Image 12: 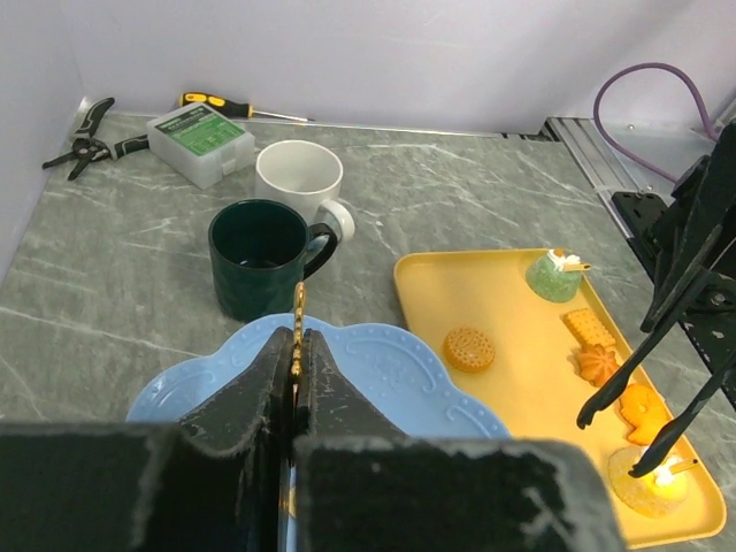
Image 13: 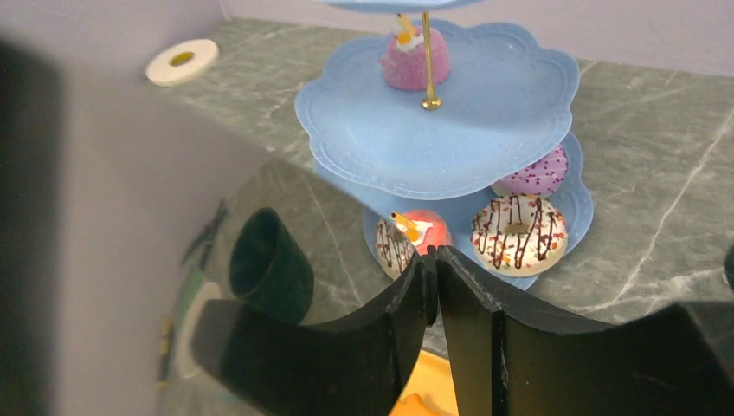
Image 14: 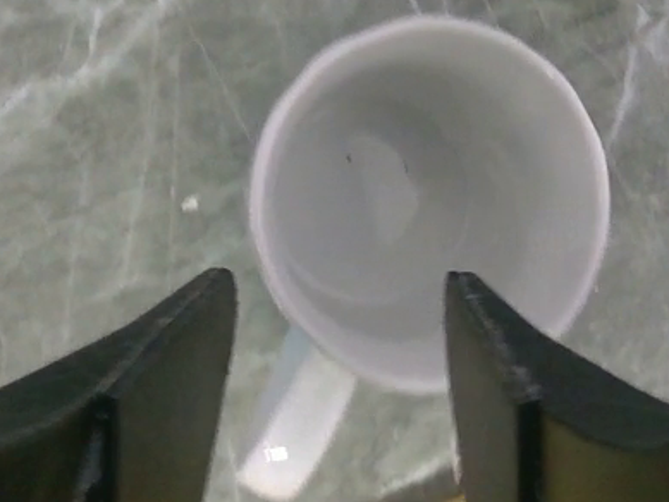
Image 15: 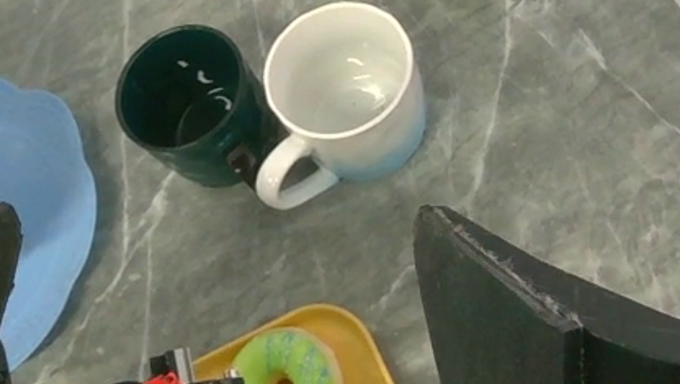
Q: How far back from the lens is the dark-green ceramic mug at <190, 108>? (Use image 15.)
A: About 50.8 centimeters from the camera.
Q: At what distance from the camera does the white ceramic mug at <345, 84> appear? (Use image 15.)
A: Its depth is about 45.9 centimeters.
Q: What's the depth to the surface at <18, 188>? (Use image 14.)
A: Roughly 24.4 centimeters from the viewpoint.
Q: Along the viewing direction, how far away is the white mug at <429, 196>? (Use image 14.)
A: 25.7 centimeters, roughly.
